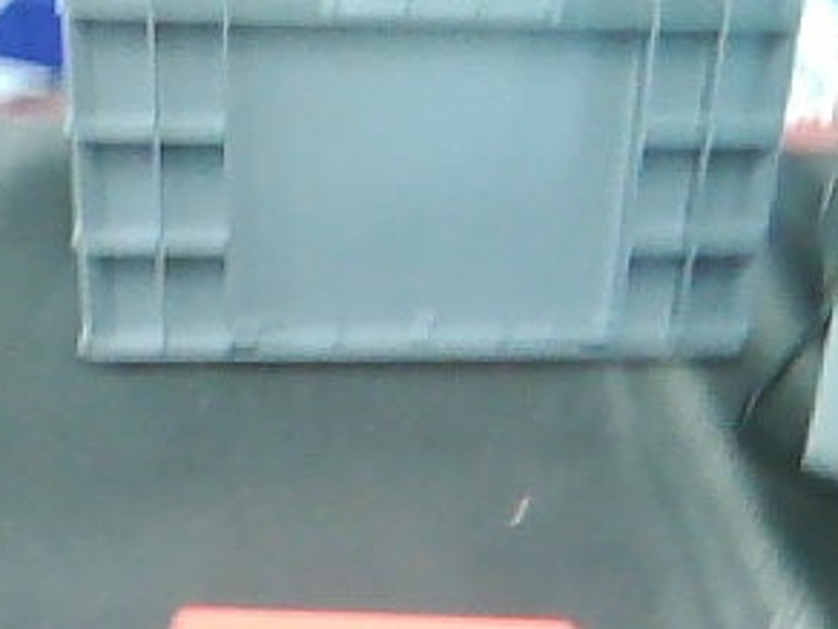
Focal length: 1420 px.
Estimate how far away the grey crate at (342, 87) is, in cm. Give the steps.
Physical size ≈ 38.6 cm
Endpoints: (67, 87), (787, 87)
Size in pixels = 787 − 67 = 720 px
Depth = focal length × physical size / size in pixels = 1420 × 38.6 / 720 = 76.1 cm
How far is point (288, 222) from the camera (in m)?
0.80
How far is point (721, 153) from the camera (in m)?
0.80
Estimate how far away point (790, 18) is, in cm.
76.7
